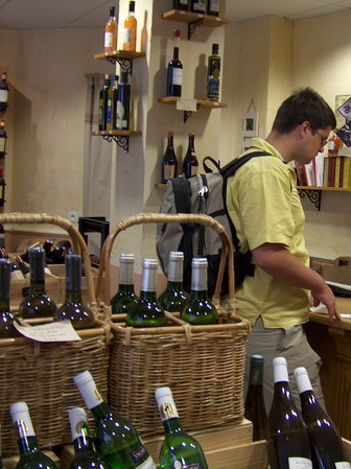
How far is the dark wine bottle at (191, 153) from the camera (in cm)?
387.0
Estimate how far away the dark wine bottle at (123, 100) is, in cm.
381.0
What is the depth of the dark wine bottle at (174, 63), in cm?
374.0
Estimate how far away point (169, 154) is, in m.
3.75
